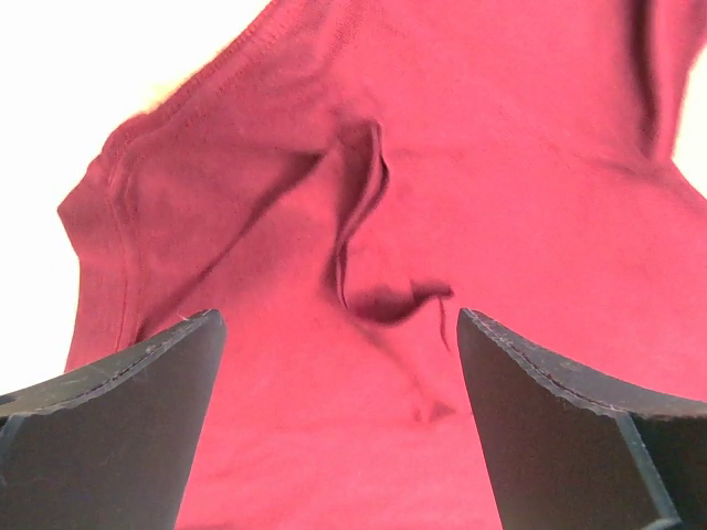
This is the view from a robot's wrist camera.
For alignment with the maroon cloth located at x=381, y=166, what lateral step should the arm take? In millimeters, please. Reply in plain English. From here, 18 mm right.
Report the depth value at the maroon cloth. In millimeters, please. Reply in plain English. Around 202 mm.
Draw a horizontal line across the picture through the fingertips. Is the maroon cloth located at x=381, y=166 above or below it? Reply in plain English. The maroon cloth located at x=381, y=166 appears above the fingertips in the picture.
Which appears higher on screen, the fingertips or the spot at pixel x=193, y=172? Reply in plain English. In the shot, the spot at pixel x=193, y=172 appears higher than the fingertips.
